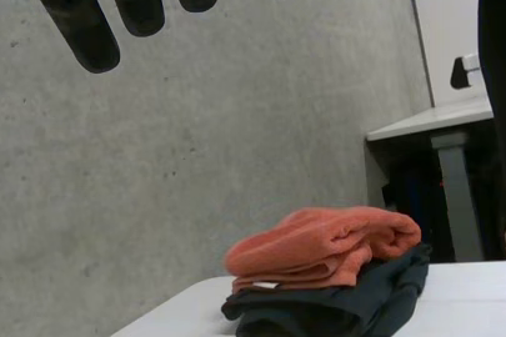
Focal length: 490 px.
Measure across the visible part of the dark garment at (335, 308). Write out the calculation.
Actual span ≈ 23.6 cm
Edges: (236, 334), (423, 287)
Span in pixels = √((423 - 236)² + (334 - 287)²) = 193 px
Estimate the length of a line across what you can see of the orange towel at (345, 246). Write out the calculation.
Actual span ≈ 25.3 cm
Edges: (228, 252), (417, 243)
Span in pixels = √((417 - 228)² + (252 - 243)²) = 189 px
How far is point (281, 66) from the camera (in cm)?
131.2
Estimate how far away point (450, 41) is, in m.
2.58
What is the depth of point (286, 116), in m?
1.30
